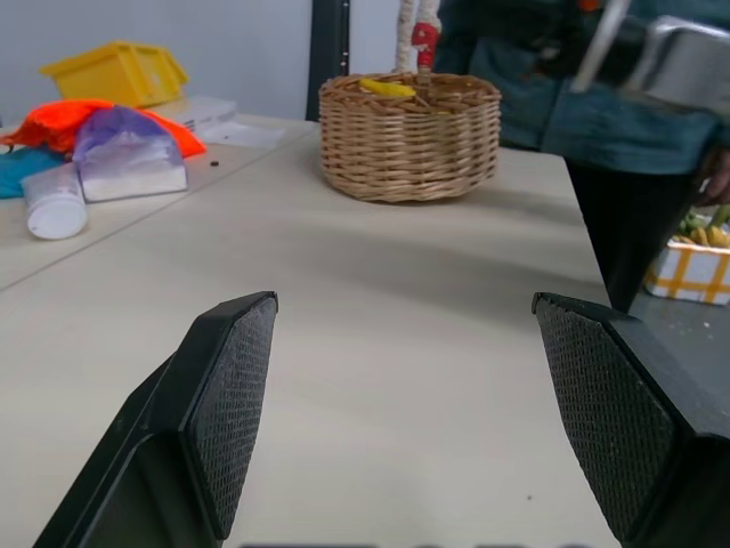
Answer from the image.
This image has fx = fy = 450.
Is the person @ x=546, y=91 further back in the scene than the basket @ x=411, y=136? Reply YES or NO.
YES
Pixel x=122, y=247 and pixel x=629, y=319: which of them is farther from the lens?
pixel x=122, y=247
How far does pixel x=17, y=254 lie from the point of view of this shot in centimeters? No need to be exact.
about 33 centimetres
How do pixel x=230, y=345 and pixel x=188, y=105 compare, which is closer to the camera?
pixel x=230, y=345
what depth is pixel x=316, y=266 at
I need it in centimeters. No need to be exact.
about 33 centimetres
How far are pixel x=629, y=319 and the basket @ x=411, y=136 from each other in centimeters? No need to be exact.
about 37 centimetres
